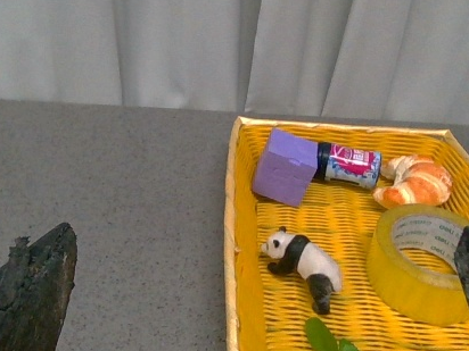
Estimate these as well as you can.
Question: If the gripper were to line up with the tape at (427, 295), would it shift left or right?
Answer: Right

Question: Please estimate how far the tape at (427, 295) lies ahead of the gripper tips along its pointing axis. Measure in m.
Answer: Approx. 0.201 m

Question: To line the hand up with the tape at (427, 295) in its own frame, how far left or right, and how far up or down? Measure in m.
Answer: Right: 0.170 m, then down: 0.233 m

